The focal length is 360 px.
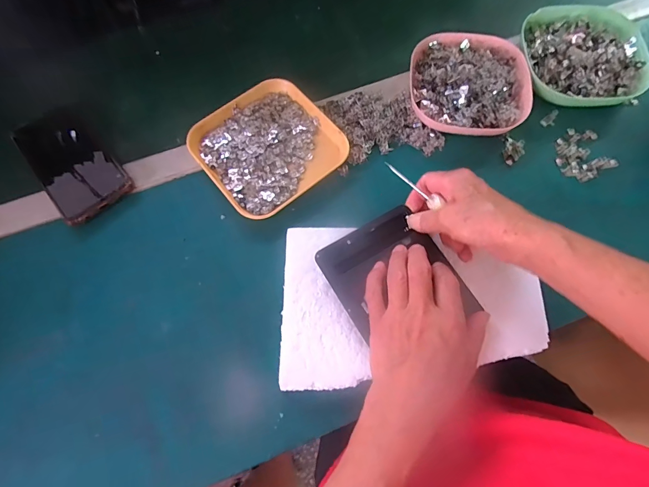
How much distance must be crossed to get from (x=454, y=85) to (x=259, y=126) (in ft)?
0.741

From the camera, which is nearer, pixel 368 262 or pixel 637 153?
pixel 368 262

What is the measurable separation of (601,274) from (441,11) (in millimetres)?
554

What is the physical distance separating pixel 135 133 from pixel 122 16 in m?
0.163

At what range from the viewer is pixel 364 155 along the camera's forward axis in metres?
0.408

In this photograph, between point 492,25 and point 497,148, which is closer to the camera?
point 497,148

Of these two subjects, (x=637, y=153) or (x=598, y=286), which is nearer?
(x=598, y=286)

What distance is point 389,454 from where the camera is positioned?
10.34 inches

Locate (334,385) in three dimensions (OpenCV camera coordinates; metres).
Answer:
(0.009, 0.127, 0.321)

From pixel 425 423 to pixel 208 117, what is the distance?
0.374 m

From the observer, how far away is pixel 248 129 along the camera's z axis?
0.414 metres

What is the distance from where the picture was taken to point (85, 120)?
0.433 metres

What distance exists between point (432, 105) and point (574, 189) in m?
0.183

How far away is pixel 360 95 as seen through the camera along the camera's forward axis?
1.391 feet

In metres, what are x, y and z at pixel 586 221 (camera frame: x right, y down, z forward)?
(0.285, -0.024, 0.390)

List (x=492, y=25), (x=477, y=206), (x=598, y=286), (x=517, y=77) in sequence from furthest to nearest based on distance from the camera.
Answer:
(x=492, y=25)
(x=517, y=77)
(x=477, y=206)
(x=598, y=286)

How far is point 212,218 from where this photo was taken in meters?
0.389

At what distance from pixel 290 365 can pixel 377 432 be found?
93 millimetres

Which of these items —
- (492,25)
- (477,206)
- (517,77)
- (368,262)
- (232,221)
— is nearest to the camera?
(477,206)

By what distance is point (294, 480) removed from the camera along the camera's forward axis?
57.5 cm

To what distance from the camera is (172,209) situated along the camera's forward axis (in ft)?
1.295

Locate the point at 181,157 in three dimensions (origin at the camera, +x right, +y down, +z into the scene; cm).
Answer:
(-16.6, -10.0, 41.7)

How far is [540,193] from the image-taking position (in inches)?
15.66
